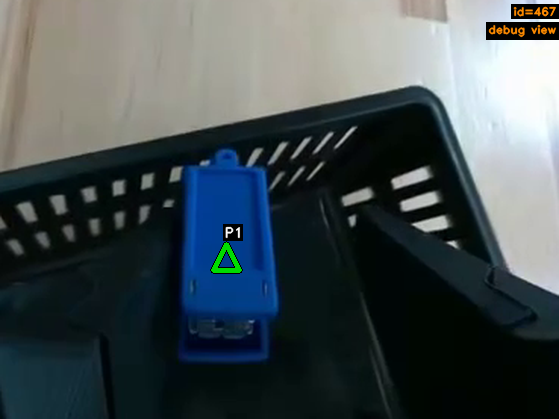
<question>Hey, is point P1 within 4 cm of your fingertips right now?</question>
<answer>Yes.</answer>
